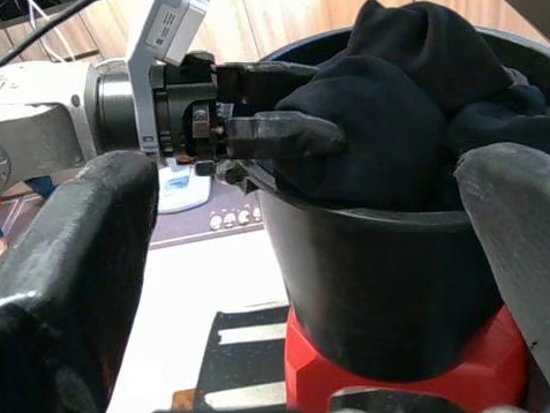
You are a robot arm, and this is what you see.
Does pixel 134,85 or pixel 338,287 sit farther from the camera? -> pixel 338,287
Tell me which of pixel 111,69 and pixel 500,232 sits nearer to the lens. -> pixel 500,232
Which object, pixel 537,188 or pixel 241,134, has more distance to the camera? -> pixel 241,134
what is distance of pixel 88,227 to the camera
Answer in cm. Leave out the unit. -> 6.5
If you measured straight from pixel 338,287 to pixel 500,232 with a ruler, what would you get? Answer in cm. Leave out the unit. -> 25.9
